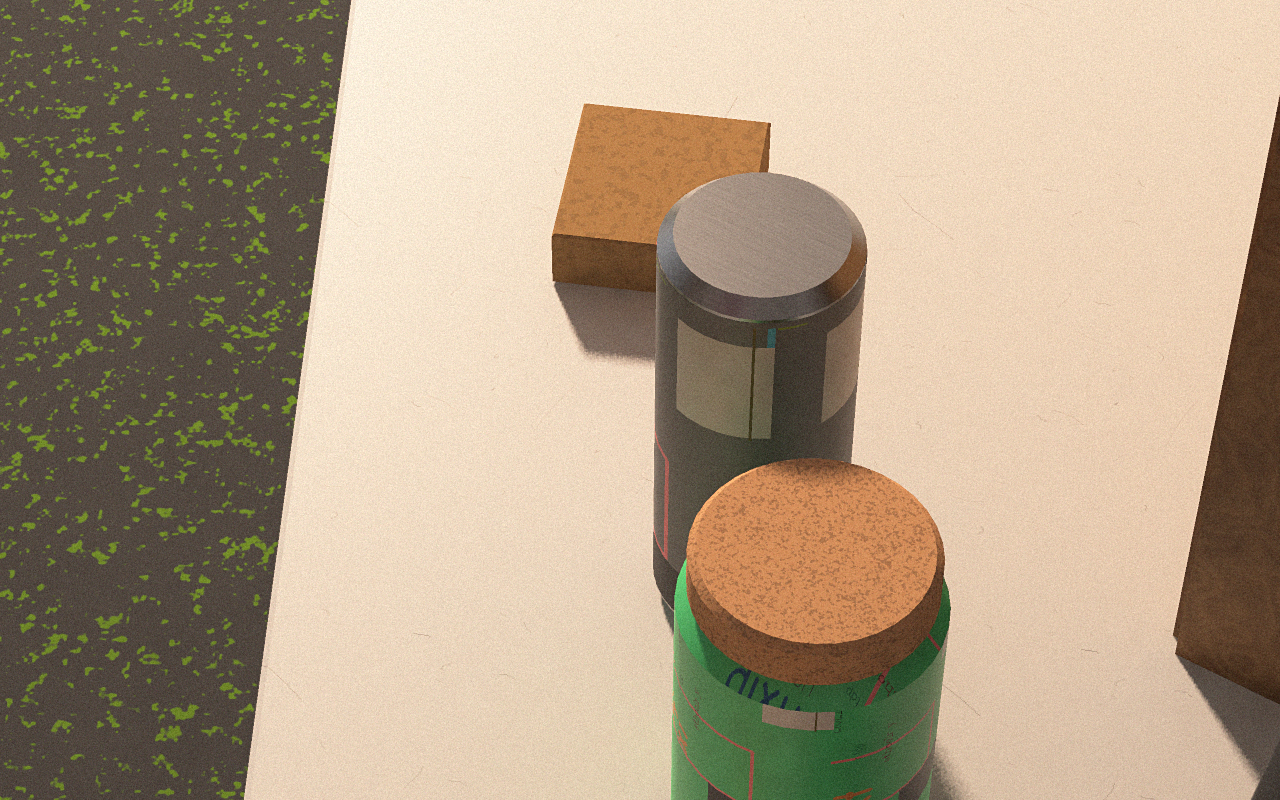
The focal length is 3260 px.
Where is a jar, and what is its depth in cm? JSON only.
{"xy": [809, 639], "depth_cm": 75.7}
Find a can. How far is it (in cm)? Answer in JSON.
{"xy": [750, 342], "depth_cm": 80.8}
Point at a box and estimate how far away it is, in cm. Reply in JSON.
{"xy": [640, 186], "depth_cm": 99.3}
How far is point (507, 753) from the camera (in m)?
0.873
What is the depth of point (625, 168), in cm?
99.9
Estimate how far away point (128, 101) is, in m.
2.123
